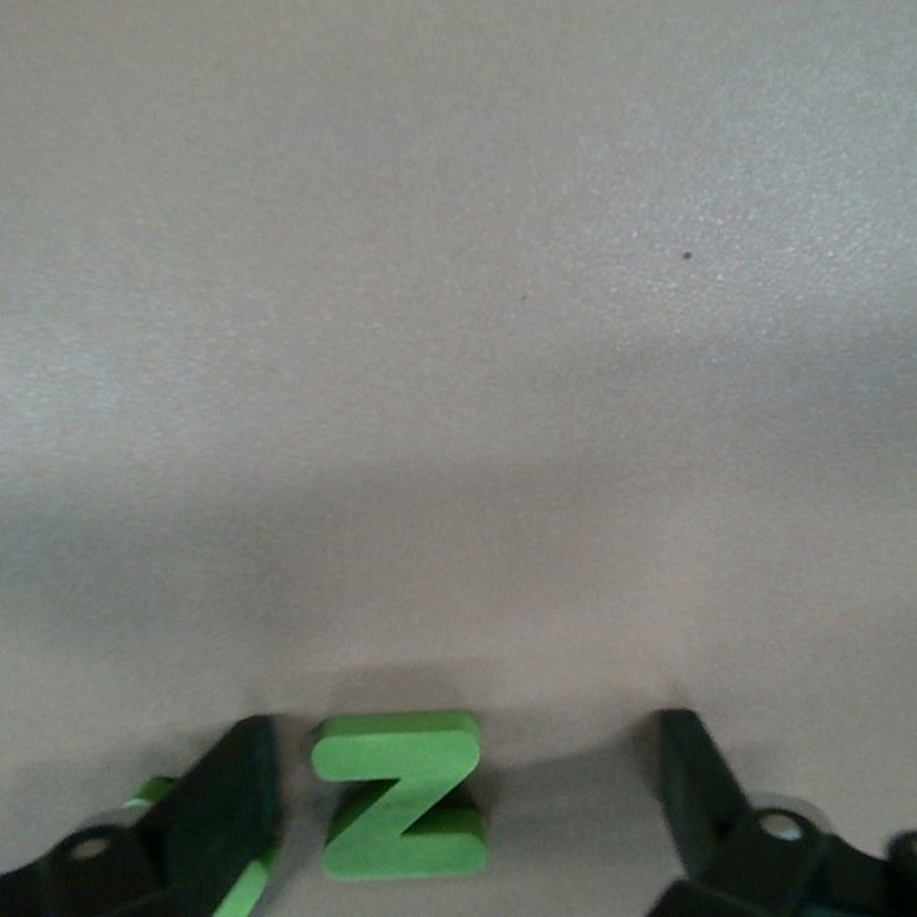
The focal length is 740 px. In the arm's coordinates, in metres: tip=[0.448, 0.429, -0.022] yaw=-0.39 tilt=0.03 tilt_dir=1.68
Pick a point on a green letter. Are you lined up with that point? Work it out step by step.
Green letter: pixel (394, 831)
Going straight down, the gripper lands at: (467, 730)
Offset right in the image ≈ -0.013 m
Offset up in the image ≈ -0.008 m
Image right, in the arm's axes = (cos(yaw), sin(yaw)) = (cos(-0.39), sin(-0.39)) = (0.925, -0.380)
Image up, in the arm's axes = (-sin(yaw), cos(yaw)) = (0.380, 0.925)
Move = offset right × image right + offset up × image up = -0.013 × (0.925, -0.380) + (-0.008) × (0.380, 0.925) = (-0.015, -0.002) m
Target = tip + move = (0.448, 0.429) + (-0.015, -0.002) = (0.433, 0.427) m
Distance to move = √((-0.015)² + (-0.002)²) = 0.015 m
Lined up (within 0.02 m)? 0.015 < 0.02, so yes
